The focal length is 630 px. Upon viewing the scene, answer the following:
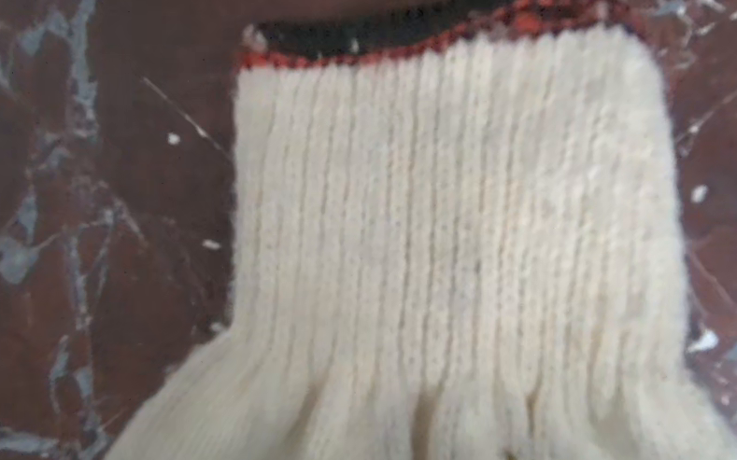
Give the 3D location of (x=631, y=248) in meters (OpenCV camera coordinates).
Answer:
(0.038, 0.003, 0.094)

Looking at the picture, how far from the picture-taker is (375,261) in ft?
0.323

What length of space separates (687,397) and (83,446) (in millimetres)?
99

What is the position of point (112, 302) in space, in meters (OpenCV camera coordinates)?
(-0.045, 0.012, 0.109)

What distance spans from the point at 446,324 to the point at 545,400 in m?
0.018

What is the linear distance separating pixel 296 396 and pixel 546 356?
39mm

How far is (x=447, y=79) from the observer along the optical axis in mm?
97

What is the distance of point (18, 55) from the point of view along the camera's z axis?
113 mm

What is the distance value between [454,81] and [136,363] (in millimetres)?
69

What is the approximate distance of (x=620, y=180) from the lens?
94 mm

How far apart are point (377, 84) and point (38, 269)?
0.068 m

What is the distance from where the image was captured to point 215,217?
0.351 ft

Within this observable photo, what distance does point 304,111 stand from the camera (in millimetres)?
101

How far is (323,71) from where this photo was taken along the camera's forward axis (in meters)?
0.100

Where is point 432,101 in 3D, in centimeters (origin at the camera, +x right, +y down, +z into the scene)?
(0.9, -1.8, 9.8)

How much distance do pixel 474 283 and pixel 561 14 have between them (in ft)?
0.131

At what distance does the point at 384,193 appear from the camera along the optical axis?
0.098m

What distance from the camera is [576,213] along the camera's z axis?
0.312 ft
